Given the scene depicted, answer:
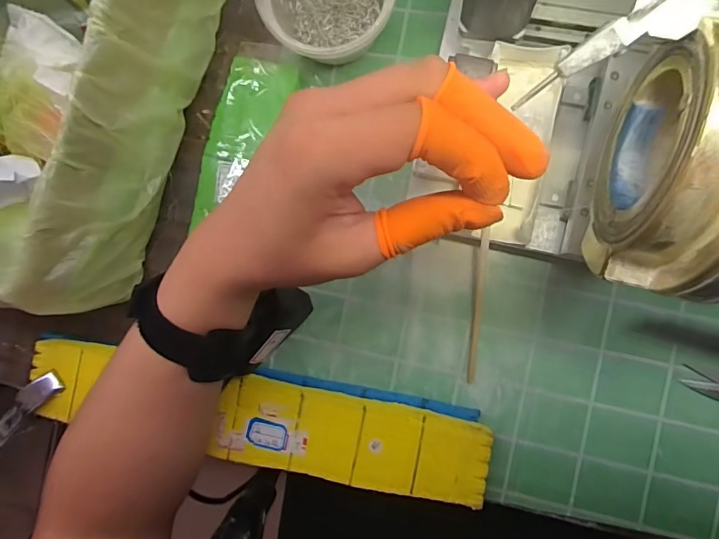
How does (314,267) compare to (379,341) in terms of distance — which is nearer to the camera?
(314,267)

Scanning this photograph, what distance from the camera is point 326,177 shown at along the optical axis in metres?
0.166

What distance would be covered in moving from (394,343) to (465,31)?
0.221 meters

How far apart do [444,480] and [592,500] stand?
110 millimetres

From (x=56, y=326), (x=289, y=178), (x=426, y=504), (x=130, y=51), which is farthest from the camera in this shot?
(x=426, y=504)

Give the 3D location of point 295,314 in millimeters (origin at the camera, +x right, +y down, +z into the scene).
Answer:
(-42, 30, 305)

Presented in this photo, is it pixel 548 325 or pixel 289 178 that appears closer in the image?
pixel 289 178

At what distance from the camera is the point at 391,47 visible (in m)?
0.361

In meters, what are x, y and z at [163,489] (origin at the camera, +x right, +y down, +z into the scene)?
(-0.126, 0.142, 0.298)

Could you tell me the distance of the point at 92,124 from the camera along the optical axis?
11.61 inches

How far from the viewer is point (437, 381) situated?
347 millimetres

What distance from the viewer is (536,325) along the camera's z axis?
34.0 cm

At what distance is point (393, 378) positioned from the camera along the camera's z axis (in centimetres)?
35.1

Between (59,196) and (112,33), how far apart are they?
10.6 cm

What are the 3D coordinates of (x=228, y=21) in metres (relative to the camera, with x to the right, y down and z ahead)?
(-0.105, -0.200, 0.373)

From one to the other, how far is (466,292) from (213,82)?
0.262 m

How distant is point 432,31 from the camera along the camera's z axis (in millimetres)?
360

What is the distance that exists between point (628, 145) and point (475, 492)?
0.777ft

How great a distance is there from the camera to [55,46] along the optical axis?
325 millimetres

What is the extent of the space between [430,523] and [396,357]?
0.377 m

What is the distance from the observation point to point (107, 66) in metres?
0.290

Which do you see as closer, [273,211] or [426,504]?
[273,211]

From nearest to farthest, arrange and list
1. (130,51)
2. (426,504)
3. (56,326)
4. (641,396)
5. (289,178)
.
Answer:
1. (289,178)
2. (130,51)
3. (641,396)
4. (56,326)
5. (426,504)
